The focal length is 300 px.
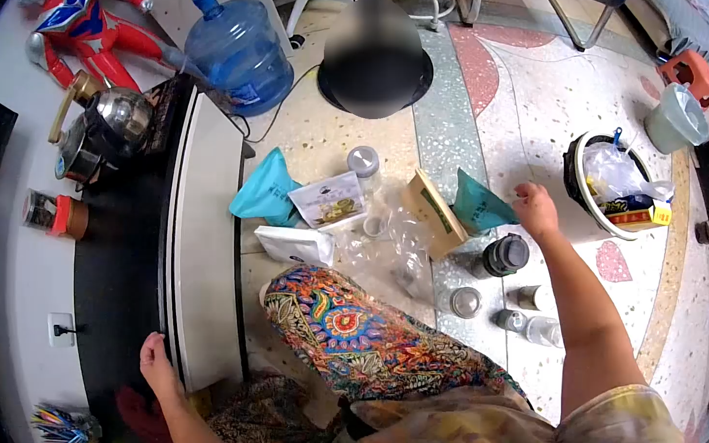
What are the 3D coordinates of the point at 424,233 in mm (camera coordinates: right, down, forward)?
(166, 28, 698)

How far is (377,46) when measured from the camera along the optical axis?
0.98 metres

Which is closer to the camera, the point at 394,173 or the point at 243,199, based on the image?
the point at 243,199

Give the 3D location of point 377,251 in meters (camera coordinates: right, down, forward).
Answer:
(0.060, 0.078, 0.771)

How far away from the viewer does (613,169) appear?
0.43m

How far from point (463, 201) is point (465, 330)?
1.143 feet

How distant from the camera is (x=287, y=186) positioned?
0.70 m

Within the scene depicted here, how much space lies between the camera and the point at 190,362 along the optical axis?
44.7cm

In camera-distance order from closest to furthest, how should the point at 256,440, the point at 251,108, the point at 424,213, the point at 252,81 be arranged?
the point at 256,440, the point at 424,213, the point at 252,81, the point at 251,108

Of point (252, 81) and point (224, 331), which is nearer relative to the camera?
point (224, 331)

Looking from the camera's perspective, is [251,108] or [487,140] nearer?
[487,140]

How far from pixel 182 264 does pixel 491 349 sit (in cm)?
76.9

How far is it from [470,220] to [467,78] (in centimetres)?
58.3

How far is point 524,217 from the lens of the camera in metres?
0.42

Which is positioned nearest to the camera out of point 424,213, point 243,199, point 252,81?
point 243,199

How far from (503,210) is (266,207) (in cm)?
52.3

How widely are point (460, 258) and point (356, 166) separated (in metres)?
0.36

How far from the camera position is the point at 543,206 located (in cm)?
39.1

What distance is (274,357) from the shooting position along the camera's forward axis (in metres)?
0.79

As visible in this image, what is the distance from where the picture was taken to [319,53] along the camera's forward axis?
1009 millimetres

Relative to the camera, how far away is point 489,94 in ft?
2.89

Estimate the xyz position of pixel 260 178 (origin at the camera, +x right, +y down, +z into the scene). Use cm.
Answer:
(-21.0, -9.9, 64.0)

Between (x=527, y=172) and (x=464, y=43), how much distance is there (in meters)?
0.57
